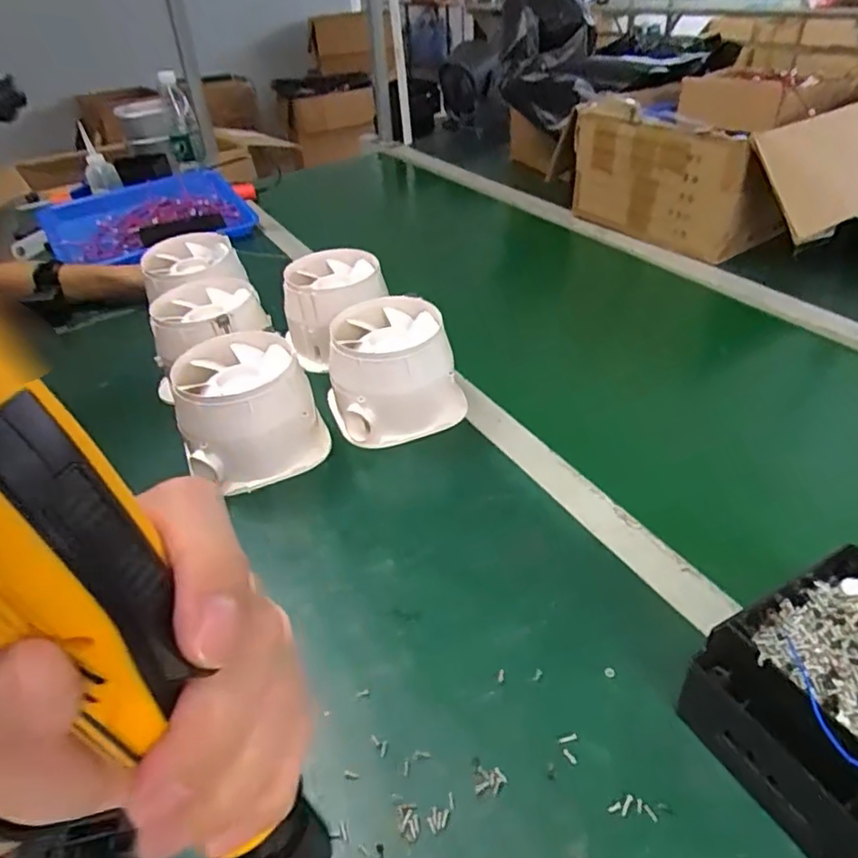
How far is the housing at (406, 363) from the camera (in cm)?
63.1
